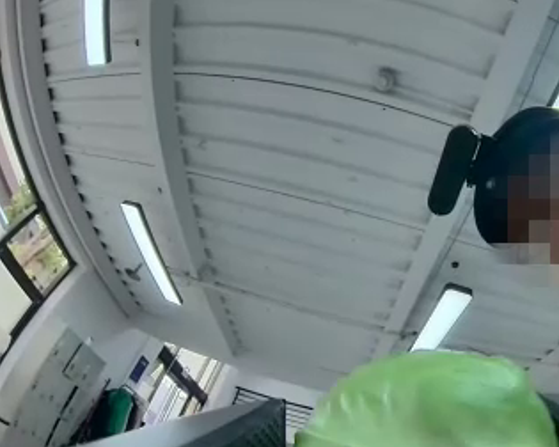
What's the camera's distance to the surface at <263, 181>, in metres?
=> Roughly 2.014 metres.
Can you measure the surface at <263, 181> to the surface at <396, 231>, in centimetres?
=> Roughly 100.1 centimetres.
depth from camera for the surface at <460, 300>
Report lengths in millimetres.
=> Roughly 1373 millimetres.
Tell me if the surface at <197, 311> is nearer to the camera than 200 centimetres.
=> No.
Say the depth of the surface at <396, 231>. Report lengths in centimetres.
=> Roughly 174.9 centimetres.
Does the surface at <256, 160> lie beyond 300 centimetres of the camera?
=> No.
